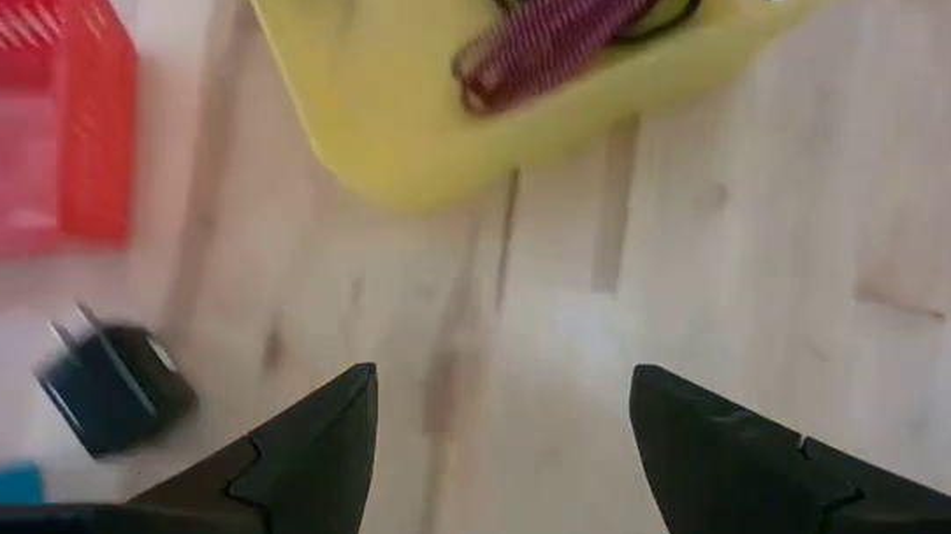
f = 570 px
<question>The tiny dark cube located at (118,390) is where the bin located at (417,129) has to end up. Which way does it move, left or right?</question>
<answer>left</answer>
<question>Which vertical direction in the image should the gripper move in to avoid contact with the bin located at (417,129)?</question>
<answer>down</answer>
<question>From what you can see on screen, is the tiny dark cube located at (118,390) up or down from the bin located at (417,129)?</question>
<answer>down</answer>
